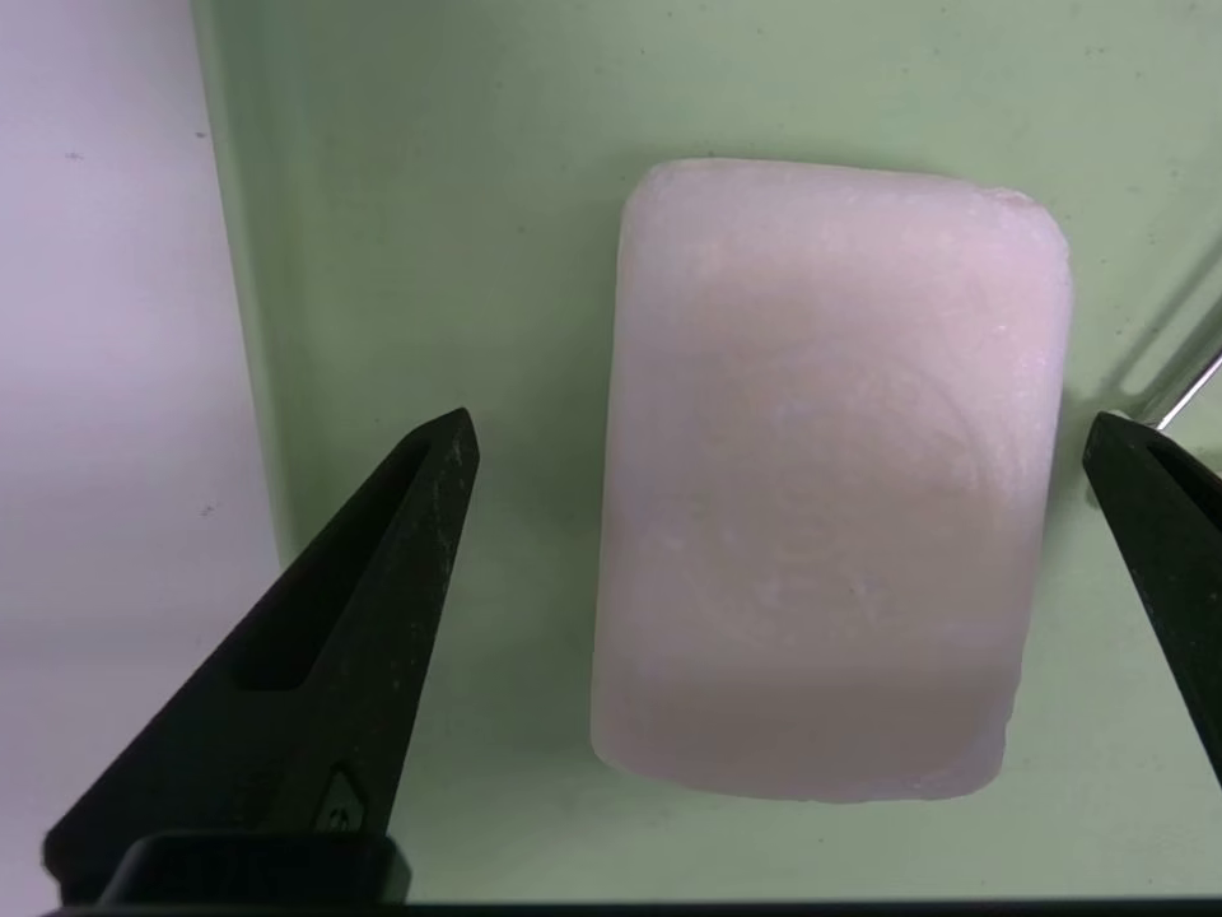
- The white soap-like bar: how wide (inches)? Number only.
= 2.4
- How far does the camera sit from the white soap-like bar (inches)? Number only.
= 4.3
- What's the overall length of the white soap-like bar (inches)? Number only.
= 3.4
